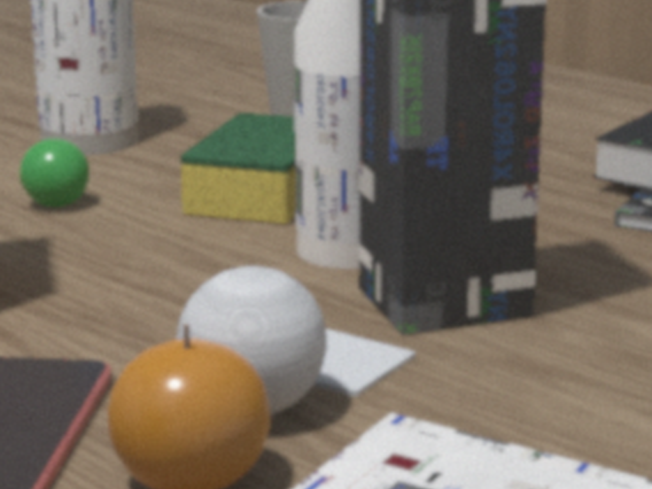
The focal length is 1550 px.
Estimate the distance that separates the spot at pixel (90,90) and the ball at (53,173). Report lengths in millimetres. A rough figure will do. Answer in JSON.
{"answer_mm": 133}
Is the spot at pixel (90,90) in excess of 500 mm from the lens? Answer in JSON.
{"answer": true}
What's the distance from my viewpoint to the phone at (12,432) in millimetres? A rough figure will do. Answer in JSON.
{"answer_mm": 672}
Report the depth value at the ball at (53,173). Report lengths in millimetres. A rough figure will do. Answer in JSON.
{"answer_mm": 956}
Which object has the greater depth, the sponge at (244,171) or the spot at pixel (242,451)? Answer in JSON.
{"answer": "sponge at (244,171)"}
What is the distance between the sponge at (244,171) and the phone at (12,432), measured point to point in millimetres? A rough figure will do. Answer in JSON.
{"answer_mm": 309}
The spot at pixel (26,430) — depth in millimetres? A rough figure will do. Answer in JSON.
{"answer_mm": 674}
